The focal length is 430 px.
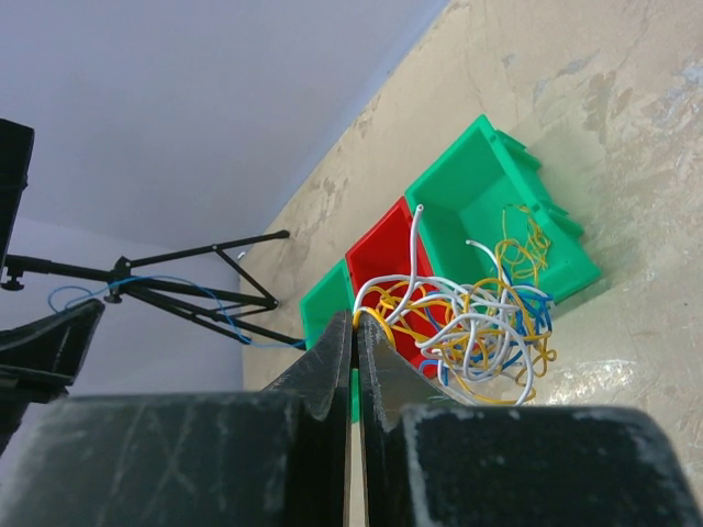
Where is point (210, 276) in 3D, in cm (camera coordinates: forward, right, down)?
(110.1, -38.2, 1.5)

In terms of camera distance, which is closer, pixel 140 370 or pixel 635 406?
pixel 635 406

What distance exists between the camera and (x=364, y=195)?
69.8 centimetres

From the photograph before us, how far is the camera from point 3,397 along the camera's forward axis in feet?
1.270

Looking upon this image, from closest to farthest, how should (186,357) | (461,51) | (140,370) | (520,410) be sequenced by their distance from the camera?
(520,410) → (461,51) → (140,370) → (186,357)

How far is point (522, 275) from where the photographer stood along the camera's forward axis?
430 millimetres

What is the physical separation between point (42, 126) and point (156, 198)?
0.752 feet

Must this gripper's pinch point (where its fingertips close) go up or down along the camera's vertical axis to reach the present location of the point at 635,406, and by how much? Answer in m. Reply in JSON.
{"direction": "down", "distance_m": 0.090}

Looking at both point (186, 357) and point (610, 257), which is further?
point (186, 357)

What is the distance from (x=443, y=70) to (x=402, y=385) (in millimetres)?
606

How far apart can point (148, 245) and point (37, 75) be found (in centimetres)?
43.9

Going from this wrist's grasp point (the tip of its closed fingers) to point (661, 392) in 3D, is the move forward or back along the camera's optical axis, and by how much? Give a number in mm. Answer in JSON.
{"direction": "forward", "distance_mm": 174}

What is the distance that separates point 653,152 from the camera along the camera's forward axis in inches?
14.22

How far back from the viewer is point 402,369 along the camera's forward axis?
0.303 ft

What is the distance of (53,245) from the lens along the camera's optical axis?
902 mm

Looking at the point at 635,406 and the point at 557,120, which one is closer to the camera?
the point at 635,406

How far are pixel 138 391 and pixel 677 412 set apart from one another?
0.880 m

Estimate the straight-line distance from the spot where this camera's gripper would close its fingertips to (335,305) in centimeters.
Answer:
49.2

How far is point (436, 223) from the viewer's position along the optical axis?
47.0 cm

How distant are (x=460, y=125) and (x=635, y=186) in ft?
0.790

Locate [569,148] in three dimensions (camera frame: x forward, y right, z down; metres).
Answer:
(0.423, 0.206, -0.120)

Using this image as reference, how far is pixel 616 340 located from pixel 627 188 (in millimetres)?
133

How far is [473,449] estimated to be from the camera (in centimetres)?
3.1

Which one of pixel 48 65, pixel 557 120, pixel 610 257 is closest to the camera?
pixel 610 257

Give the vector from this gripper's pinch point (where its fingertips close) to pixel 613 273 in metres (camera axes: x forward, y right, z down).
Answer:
(0.219, 0.219, -0.015)

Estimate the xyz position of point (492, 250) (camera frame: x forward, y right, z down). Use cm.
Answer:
(46.7, 14.3, -2.1)

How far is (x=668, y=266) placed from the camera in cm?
33.6
